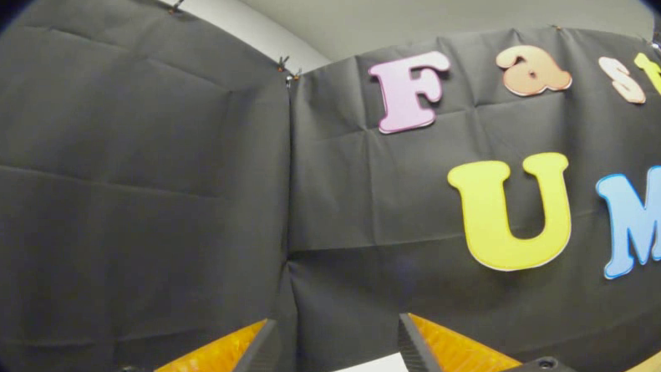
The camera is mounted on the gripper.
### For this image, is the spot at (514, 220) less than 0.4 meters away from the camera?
No

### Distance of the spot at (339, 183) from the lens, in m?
0.878

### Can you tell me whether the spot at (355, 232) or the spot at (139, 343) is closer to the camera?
spot at (139, 343)

